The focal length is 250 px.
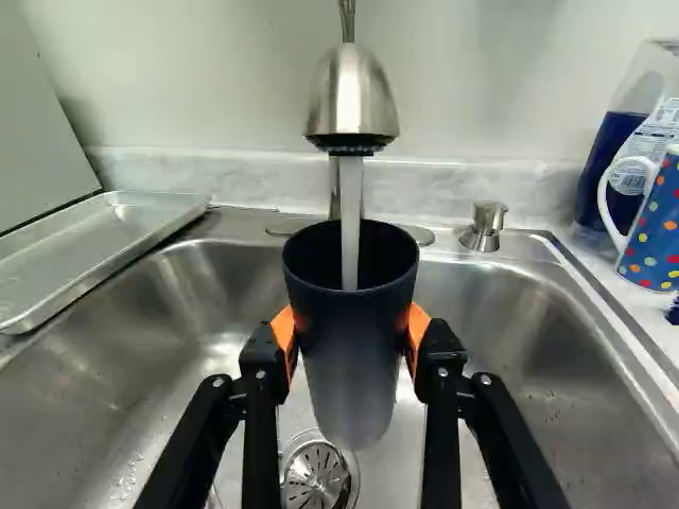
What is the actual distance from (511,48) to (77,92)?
2.318ft

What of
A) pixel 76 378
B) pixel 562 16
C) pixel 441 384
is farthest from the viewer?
pixel 562 16

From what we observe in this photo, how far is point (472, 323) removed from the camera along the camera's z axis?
1.150 feet

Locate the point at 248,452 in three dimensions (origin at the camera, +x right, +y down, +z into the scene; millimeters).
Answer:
(-37, 68, 90)

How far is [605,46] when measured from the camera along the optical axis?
0.966 feet

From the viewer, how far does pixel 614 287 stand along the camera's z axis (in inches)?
10.94

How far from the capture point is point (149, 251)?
339 millimetres

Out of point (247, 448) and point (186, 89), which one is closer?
point (247, 448)

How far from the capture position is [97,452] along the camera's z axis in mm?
283

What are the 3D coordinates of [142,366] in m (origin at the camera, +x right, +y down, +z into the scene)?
(-0.282, 0.138, 0.336)

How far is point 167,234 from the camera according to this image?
1.170 ft

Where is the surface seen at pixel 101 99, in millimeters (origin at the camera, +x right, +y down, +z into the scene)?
(-442, -294, 428)

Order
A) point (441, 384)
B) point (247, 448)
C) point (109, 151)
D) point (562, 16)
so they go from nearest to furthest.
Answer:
1. point (247, 448)
2. point (441, 384)
3. point (562, 16)
4. point (109, 151)

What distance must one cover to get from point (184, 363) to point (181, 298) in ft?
0.345

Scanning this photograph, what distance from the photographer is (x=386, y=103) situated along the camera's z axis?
0.409ft

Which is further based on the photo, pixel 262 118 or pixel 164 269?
pixel 262 118

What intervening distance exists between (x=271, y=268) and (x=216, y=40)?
34.2 cm

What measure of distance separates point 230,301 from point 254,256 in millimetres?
102

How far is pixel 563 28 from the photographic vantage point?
11.54 inches

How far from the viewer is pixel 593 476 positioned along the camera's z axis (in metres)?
0.199

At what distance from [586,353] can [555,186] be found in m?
0.258

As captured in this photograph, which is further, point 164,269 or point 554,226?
point 554,226

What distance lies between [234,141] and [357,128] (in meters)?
0.409
